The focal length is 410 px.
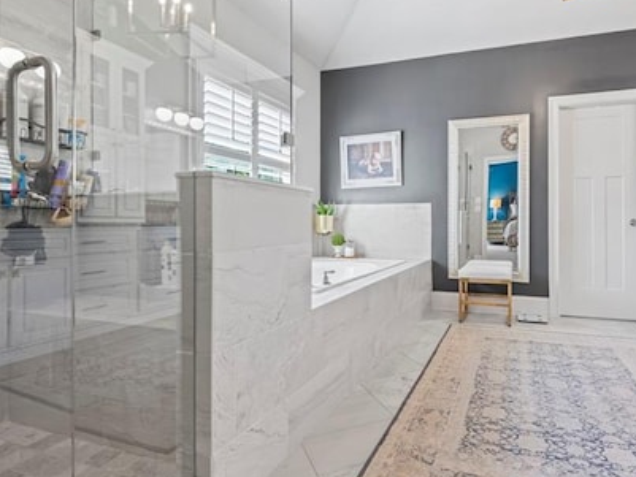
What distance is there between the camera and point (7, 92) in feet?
6.03

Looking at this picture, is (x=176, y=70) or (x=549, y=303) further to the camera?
(x=549, y=303)

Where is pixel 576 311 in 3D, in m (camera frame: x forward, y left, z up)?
(3.40, -2.36, -0.66)

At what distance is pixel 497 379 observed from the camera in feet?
7.01

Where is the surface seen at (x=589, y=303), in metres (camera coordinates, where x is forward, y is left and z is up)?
(3.35, -2.45, -0.59)

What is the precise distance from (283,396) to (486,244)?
2785mm

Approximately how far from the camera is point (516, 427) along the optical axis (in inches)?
64.6

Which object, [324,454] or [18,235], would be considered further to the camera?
[18,235]

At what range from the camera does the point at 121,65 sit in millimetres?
2100

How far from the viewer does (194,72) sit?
85.3 inches

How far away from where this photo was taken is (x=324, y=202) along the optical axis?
4429 millimetres

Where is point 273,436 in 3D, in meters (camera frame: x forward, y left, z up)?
(1.50, 0.14, -0.70)

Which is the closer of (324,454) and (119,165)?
(324,454)

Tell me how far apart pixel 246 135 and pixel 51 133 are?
700mm

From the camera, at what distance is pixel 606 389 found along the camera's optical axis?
6.34ft

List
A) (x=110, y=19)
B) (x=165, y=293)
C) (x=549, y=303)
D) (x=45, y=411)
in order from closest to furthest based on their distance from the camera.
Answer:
(x=165, y=293)
(x=45, y=411)
(x=110, y=19)
(x=549, y=303)

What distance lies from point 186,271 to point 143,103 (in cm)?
118

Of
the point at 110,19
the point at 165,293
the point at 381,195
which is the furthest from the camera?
the point at 381,195

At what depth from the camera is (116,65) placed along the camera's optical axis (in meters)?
2.09

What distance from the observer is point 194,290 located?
1.27m

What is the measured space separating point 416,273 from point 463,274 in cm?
41

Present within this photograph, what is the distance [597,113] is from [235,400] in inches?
146

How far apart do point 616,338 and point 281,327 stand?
267 centimetres
